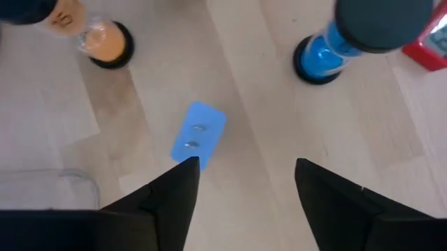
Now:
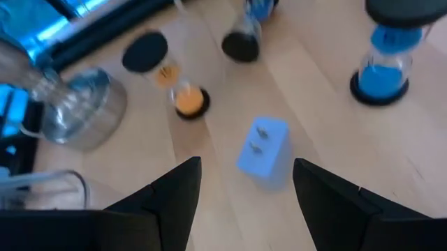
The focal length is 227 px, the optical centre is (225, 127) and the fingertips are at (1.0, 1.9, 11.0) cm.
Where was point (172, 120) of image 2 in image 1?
[84, 66]
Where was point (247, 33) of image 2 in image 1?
out of view
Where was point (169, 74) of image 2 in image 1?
[68, 20]
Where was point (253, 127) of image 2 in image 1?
[191, 117]
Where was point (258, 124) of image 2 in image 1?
[195, 113]
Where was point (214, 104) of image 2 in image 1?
[140, 47]
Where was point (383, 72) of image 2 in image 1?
[326, 58]
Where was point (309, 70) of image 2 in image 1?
[256, 24]
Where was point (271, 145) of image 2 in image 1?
[209, 139]
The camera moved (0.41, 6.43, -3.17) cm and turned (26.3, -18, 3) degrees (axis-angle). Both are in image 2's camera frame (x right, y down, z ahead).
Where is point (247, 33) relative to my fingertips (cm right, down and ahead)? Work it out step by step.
In image 1: out of view, so can't triangulate
Estimated depth ≈ 25.3 cm
Right of the camera ≈ 2.5 cm
Down from the camera ≈ -10.7 cm
From the fingertips = (right, down, depth) − fingertips = (2.5, -10.7, 25.3) − (1.0, 1.9, 11.0) = (1.5, -12.6, 14.3) cm
Would the fingertips close on that exact spot? no
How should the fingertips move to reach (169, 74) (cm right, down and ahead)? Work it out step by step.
In image 1: (68, 20)
Lens distortion: small
Without the rotation = (68, 20) rotated by (-26.3, 18, -3) degrees = (164, 143)
Disparity in y = 143 − 74 = 69 px
Pixels from centre = 143 − 127 = 16 px
Depth = (focal length × move down − pixels from centre × move ahead) / disparity = (227 × 6.43 − 16 × (-3.17)) / 69 = (1459.61 − (-50.72)) / 69 = 1510.33 / 69 = 21.9 cm
Right of the camera = (x − centre x) × depth / focal length = (169 − 225) × 21.9 / 227 = -5.4 cm
Down from the camera = (y − centre y) × depth / focal length = (74 − 127) × 21.9 / 227 = -5.1 cm
From the fingertips = (right, down, depth) − fingertips = (-5.4, -5.1, 21.9) − (1.0, 1.9, 11.0) = (-6.4, -7.0, 10.9) cm
Would the fingertips close on that exact spot? no
